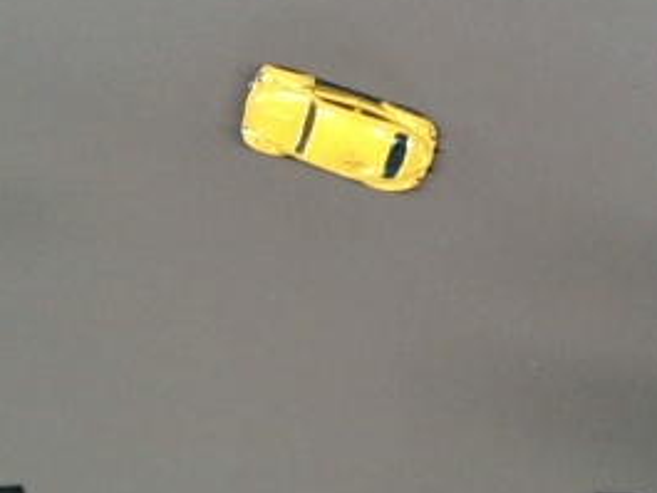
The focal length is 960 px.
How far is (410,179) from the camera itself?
1.716 feet

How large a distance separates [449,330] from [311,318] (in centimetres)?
8.2

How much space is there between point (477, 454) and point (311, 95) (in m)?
0.239

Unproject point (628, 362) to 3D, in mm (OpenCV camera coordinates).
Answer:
(175, 67, 557)

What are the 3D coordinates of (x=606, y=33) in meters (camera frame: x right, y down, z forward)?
(0.151, -0.116, 0.507)

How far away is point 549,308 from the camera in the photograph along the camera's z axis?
55.4 centimetres

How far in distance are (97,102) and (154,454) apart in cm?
21.8

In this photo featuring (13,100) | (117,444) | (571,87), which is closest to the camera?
(571,87)

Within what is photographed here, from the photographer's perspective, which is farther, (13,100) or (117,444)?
(117,444)

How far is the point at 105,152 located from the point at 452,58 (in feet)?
0.674

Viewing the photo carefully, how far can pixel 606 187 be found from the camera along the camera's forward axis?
53.1 cm

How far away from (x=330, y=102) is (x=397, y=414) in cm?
19.6

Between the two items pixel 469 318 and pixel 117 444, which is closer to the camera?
pixel 469 318

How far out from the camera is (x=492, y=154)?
533 mm

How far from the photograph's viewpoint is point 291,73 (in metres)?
0.522

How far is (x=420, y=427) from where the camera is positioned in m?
0.583

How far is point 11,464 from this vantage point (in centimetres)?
61.9

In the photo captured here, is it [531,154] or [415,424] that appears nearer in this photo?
[531,154]

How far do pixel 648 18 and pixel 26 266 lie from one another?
0.385 m

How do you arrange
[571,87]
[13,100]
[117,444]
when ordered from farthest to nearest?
[117,444]
[13,100]
[571,87]

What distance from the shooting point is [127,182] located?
56.0 centimetres

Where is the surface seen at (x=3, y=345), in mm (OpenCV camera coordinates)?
(-196, 59, 597)

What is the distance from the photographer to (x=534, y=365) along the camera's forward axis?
1.852 feet
